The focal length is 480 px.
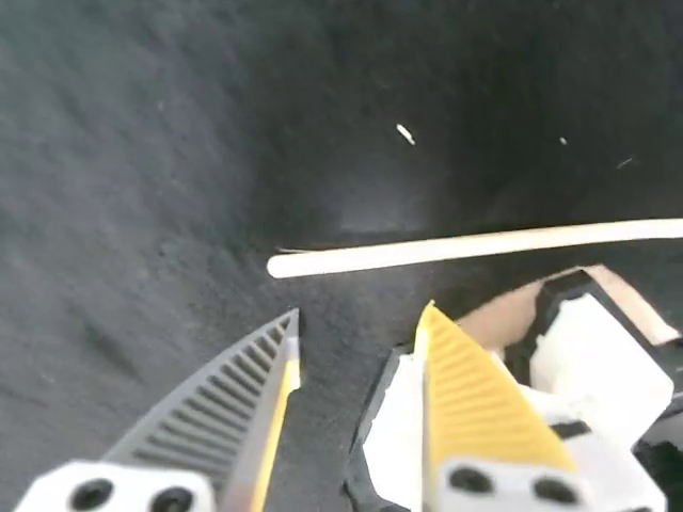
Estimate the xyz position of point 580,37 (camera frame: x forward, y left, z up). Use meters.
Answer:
(0.116, -0.060, 0.051)

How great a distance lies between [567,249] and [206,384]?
113 millimetres

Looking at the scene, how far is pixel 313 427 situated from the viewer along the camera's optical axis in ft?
0.567

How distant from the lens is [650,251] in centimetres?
15.5

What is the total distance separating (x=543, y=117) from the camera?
0.126 meters

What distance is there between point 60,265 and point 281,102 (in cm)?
7.1

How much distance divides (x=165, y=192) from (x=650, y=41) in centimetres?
12.5

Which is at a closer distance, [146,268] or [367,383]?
[146,268]

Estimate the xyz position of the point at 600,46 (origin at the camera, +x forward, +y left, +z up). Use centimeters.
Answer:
(11.8, -6.6, 4.9)

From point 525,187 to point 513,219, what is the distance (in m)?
0.010

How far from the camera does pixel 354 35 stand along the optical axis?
10.9 centimetres

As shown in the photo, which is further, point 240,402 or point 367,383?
point 367,383

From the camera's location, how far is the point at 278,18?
0.343 ft

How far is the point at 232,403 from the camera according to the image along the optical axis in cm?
9.5

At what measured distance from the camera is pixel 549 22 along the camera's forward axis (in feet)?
0.373

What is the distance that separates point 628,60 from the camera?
12.1 centimetres

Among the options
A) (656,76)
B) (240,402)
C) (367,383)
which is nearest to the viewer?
(240,402)

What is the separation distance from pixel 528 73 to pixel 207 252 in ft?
0.306

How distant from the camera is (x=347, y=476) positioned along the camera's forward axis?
0.618 feet

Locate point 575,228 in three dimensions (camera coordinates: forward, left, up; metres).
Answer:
(0.148, -0.075, 0.006)

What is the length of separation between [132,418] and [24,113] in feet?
0.324

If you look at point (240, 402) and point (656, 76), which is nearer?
point (240, 402)

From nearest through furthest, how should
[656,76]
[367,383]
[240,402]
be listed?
[240,402], [656,76], [367,383]
